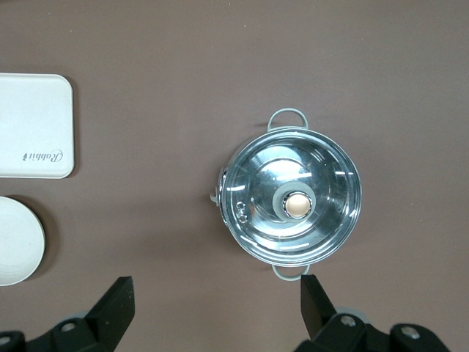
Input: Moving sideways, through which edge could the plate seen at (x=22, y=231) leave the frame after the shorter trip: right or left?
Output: left
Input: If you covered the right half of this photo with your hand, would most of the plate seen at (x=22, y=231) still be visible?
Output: yes
